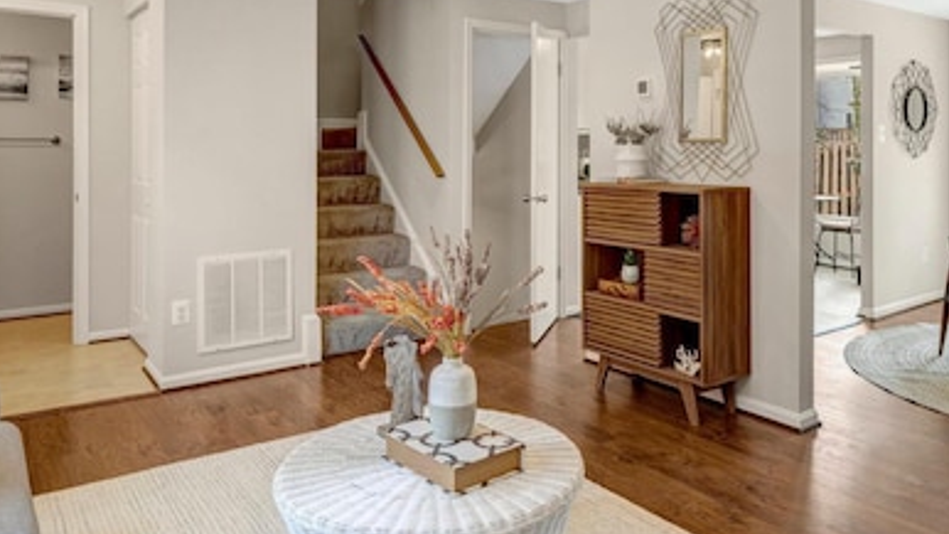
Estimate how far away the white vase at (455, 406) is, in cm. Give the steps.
Opposite edges: (451, 358), (451, 442)
Physical size ≈ 22.8 cm
Size in pixels = 442 - 358 = 84 px
Focal length ≈ 740 px
Distance = focal length * physical size / size in pixels = 740 * 22.8 / 84 = 200.9 cm
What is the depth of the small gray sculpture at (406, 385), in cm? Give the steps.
Opposite edges: (400, 332), (410, 422)
Physical size ≈ 26.0 cm
Size in pixels = sqrt((410 - 400)^2 + (422 - 332)^2) = 91 px
Distance = focal length * physical size / size in pixels = 740 * 26.0 / 91 = 211.4 cm
